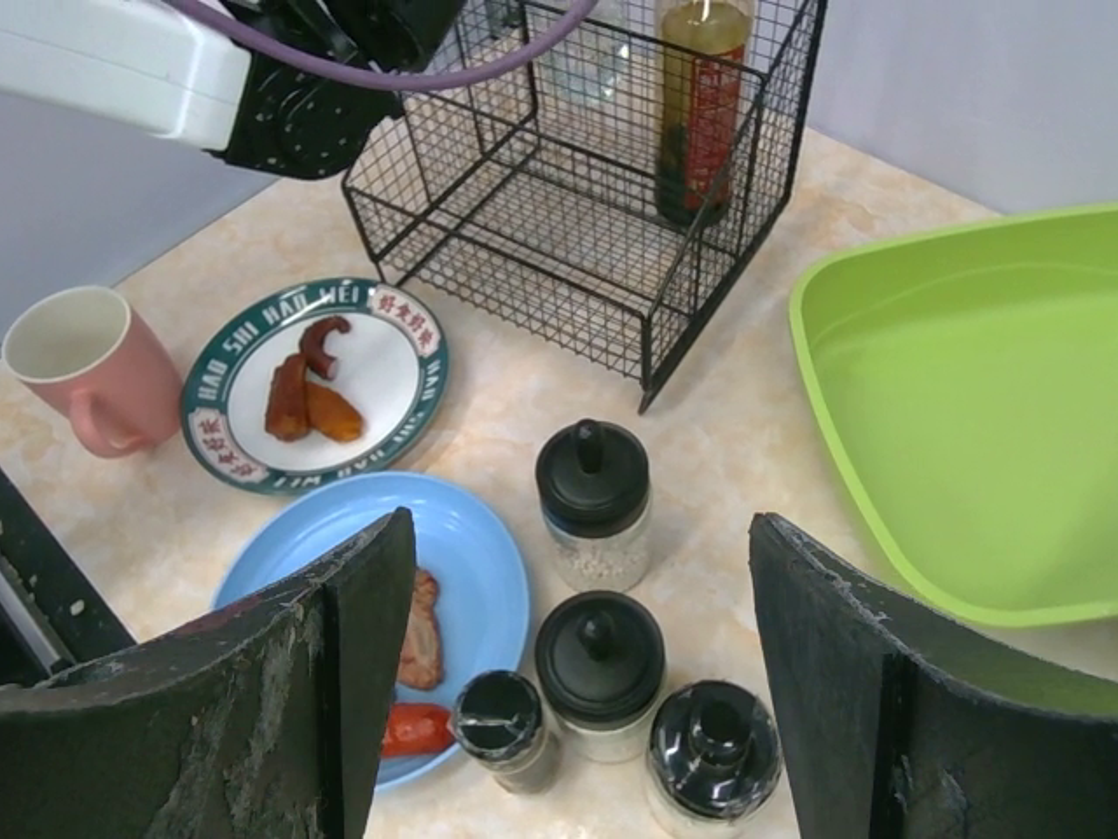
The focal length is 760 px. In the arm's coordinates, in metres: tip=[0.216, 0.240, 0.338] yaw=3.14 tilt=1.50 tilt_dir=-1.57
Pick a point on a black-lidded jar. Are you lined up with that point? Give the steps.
Black-lidded jar: at (598, 647)
Spot straight below the gripper: (617, 812)
Gap right in the picture ≈ -0.005 m
Gap up in the picture ≈ 0.047 m
Picture right, in the arm's axes = (cos(yaw), sin(yaw)) = (cos(3.14), sin(3.14)) = (-1.000, 0.002)
Picture up, in the arm's axes = (-sin(yaw), cos(yaw)) = (-0.002, -1.000)
Move = gap right × picture right + gap up × picture up = -0.005 × (-1.000, 0.002) + 0.047 × (-0.002, -1.000) = (0.005, -0.047) m
New position = tip + move = (0.216, 0.240) + (0.005, -0.047) = (0.221, 0.193) m
Distance to move = √(0.005² + (-0.047)²) = 0.047 m
Lined up (within 0.02 m)? 0.047 ≥ 0.02, so no
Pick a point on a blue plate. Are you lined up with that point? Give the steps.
Blue plate: at (469, 558)
Spot straight below the gripper: (617, 812)
Gap right in the picture ≈ -0.093 m
Gap up in the picture ≈ 0.148 m
Picture right, in the arm's axes = (cos(yaw), sin(yaw)) = (cos(3.14), sin(3.14)) = (-1.000, 0.002)
Picture up, in the arm's axes = (-sin(yaw), cos(yaw)) = (-0.002, -1.000)
Move = gap right × picture right + gap up × picture up = -0.093 × (-1.000, 0.002) + 0.148 × (-0.002, -1.000) = (0.093, -0.148) m
New position = tip + move = (0.216, 0.240) + (0.093, -0.148) = (0.309, 0.092) m
Distance to move = √(0.093² + (-0.148)²) = 0.175 m
Lined up (within 0.02 m)? 0.175 ≥ 0.02, so no
